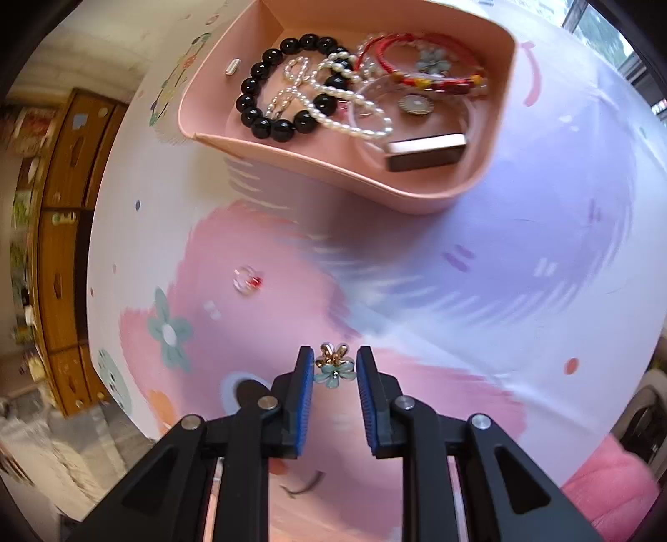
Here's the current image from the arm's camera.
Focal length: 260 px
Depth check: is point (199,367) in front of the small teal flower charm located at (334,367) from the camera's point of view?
No
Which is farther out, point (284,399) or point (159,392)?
point (159,392)
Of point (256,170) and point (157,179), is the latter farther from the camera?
Yes
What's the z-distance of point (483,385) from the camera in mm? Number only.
118
